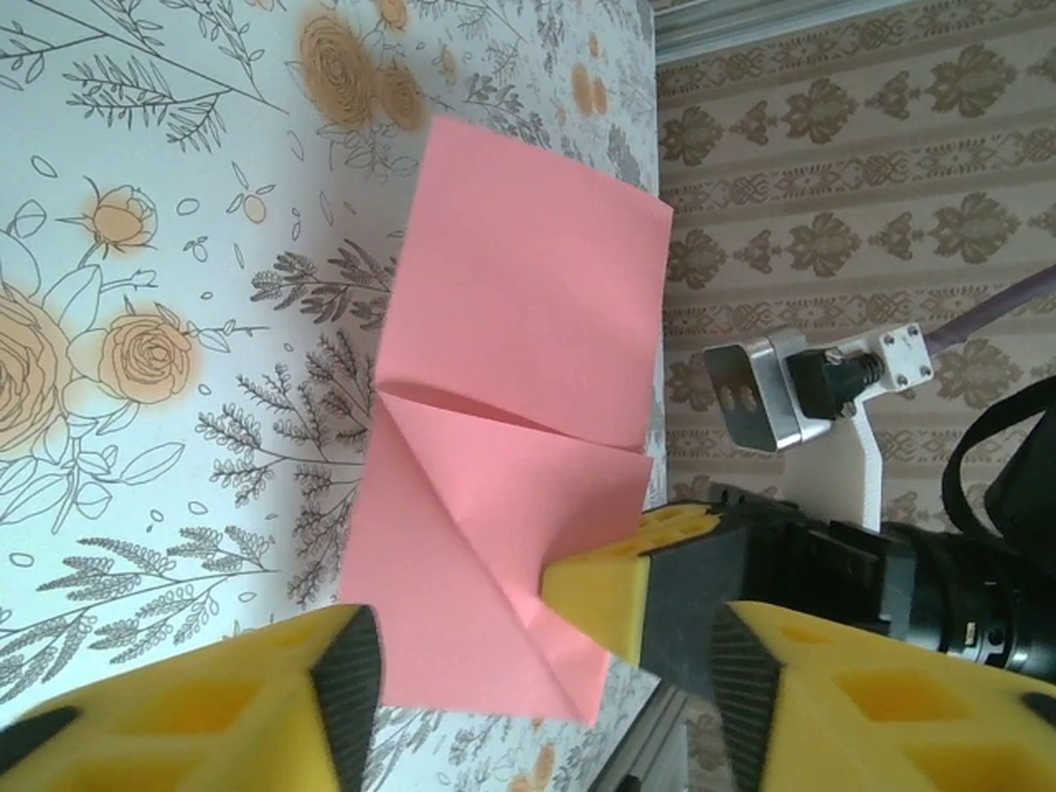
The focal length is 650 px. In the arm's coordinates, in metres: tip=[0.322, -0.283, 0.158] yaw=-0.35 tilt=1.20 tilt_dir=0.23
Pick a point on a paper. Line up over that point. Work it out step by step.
Paper: pixel (507, 466)
Going straight down, the gripper lands at: (17, 567)
Offset right in the picture ≈ 0.100 m
Offset up in the picture ≈ 0.021 m
Picture right, in the arm's axes = (cos(yaw), sin(yaw)) = (cos(-0.35), sin(-0.35)) = (0.939, -0.343)
Picture up, in the arm's axes = (-sin(yaw), cos(yaw)) = (0.343, 0.939)
Move = offset right × picture right + offset up × picture up = 0.100 × (0.939, -0.343) + 0.021 × (0.343, 0.939) = (0.101, -0.015) m
Target = tip + move = (0.322, -0.283) + (0.101, -0.015) = (0.423, -0.298) m
Distance to move = √(0.101² + (-0.015)²) = 0.102 m
Lined up to begin with (within 0.02 m)? 0.102 ≥ 0.02, so no
